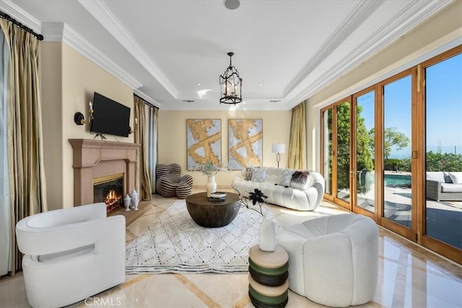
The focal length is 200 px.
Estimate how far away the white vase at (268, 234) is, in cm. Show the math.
Edge pixels: (266, 216), (265, 251)
Real size ~ 29.5 cm
Size in the image = sqrt((266 - 265)**2 + (251 - 216)**2) = 35 px
Depth = focal length * real size / size in the image = 200 * 29.5 / 35 = 168.6 cm
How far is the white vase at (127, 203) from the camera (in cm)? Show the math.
Edge pixels: (127, 193), (127, 211)
Real size ~ 34.5 cm
Size in the image = 211 - 193 = 18 px
Depth = focal length * real size / size in the image = 200 * 34.5 / 18 = 383.3 cm
